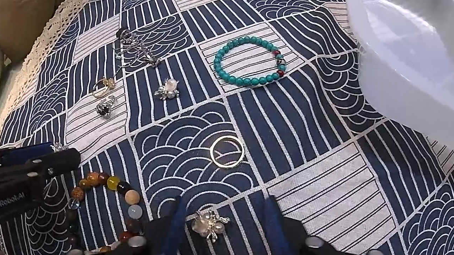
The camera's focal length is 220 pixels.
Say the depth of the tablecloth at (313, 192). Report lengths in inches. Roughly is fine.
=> 5 in
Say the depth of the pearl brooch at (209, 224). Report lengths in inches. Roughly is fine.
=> 5 in
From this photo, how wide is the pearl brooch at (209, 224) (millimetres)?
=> 20 mm
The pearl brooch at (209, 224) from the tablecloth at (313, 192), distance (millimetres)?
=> 67 mm
